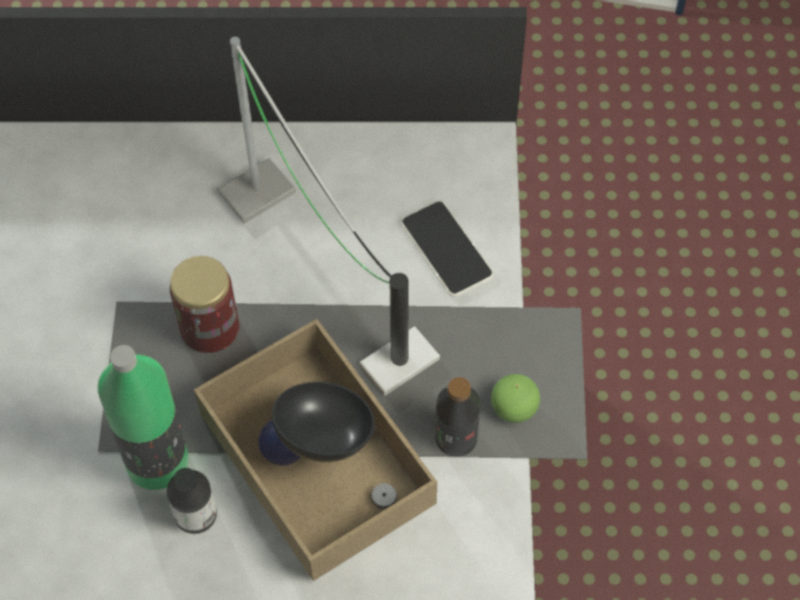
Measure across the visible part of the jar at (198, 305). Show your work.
Physical size: about 8.4 cm
Endpoints: (174, 310), (234, 298)
Size in the image = sqrt((234 - 174)^2 + (310 - 298)^2) = 61 px
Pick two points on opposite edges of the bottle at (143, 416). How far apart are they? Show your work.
Physical size: about 8.5 cm
Endpoints: (110, 426), (174, 407)
Size in the image = sqrt((174 - 110)^2 + (426 - 407)^2) = 67 px
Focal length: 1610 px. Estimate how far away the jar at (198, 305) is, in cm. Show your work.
Depth = focal length * physical size / size in the image = 1610 * 8.4 / 61 = 221.7 cm
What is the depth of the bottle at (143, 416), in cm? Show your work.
Depth = focal length * physical size / size in the image = 1610 * 8.5 / 67 = 204.3 cm
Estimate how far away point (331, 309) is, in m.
2.36
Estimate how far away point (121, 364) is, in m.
1.96
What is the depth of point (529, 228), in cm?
339.7
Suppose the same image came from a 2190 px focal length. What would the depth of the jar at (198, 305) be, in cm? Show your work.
Depth = focal length * physical size / size in the image = 2190 * 8.4 / 61 = 301.6 cm
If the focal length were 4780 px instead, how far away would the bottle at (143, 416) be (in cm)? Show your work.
Depth = focal length * physical size / size in the image = 4780 * 8.5 / 67 = 606.4 cm
